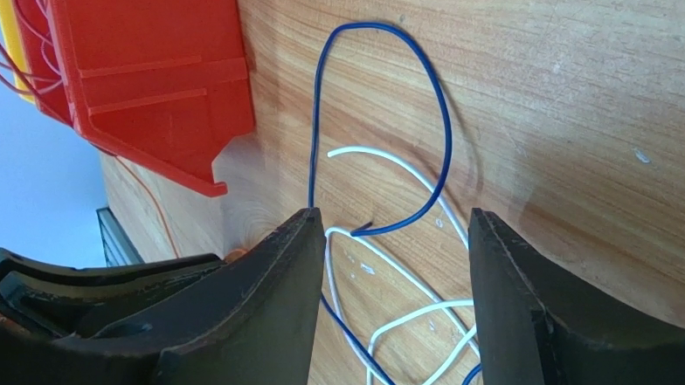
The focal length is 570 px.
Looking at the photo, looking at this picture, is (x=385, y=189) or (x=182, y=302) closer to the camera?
(x=182, y=302)

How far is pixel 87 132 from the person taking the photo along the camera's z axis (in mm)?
233

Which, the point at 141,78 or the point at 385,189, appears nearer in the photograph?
the point at 385,189

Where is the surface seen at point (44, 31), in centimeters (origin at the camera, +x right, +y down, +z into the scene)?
(-15.9, -8.6, 31.0)

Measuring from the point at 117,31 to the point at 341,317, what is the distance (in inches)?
6.03

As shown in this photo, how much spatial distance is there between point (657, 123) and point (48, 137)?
0.720 m

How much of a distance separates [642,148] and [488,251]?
0.041 m

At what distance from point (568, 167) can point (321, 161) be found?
0.393ft

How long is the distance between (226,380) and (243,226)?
0.265 m

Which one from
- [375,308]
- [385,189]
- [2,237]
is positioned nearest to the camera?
[385,189]

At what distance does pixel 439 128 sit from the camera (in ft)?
0.551

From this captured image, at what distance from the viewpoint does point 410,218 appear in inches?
7.21

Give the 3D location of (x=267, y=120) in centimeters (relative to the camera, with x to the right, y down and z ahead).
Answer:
(-3.4, -3.4, 26.9)

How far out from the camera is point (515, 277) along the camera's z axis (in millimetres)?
92

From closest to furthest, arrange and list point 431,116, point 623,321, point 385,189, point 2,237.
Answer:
point 623,321, point 431,116, point 385,189, point 2,237

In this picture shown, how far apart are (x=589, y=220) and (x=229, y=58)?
0.603ft

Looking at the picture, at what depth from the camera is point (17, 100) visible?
0.663m

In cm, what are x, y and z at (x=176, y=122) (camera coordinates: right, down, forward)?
(-7.3, -3.1, 25.6)

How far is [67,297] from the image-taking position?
0.289 m

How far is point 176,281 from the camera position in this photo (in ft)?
1.096

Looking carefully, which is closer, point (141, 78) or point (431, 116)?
point (431, 116)

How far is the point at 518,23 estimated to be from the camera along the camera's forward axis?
133 millimetres

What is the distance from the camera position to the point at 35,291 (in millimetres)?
281
